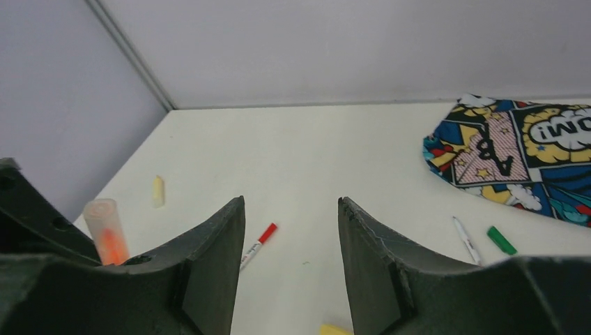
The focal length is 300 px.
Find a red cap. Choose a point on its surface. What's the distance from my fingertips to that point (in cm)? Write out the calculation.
Where the fingertips would meet: pixel (290, 202), depth ≈ 15.0 cm
Red cap: pixel (272, 228), depth ≈ 52.5 cm
Ahead = object depth - fingertip depth = 52.5 - 15.0 = 37.5 cm
Right of the fingertips ≈ -3.6 cm
Down from the fingertips ≈ 8.8 cm
Distance = √(ahead² + right² + down²) = √(37.5² + (-3.6)² + 8.8²) = 38.7 cm
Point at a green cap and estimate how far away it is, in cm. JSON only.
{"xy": [493, 233], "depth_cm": 40.9}
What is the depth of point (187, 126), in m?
0.857
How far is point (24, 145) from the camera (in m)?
0.652
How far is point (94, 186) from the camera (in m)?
0.795
